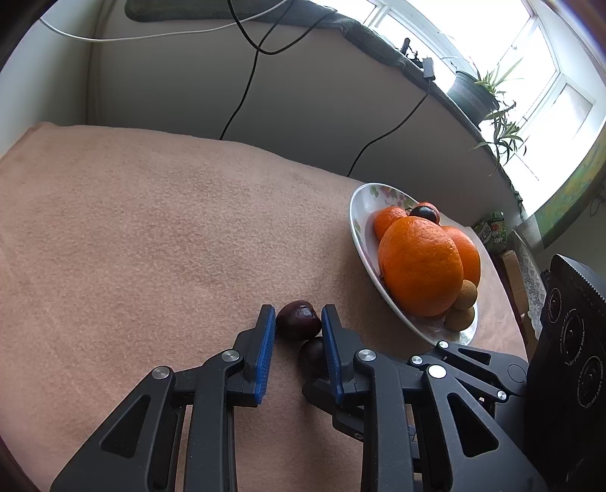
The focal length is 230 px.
[request] how far away is pixel (338, 446) from the camera in this shot
[reply] 9.6 centimeters
[request] What distance separates pixel (120, 133) from pixel (338, 446)?
[reply] 29.8 centimeters
[request] How far is pixel (298, 73) from where the picture was taken?
[reply] 26.2 centimeters
[request] For pixel (298, 203) and pixel (178, 357), which is farther from the camera?
[reply] pixel (298, 203)
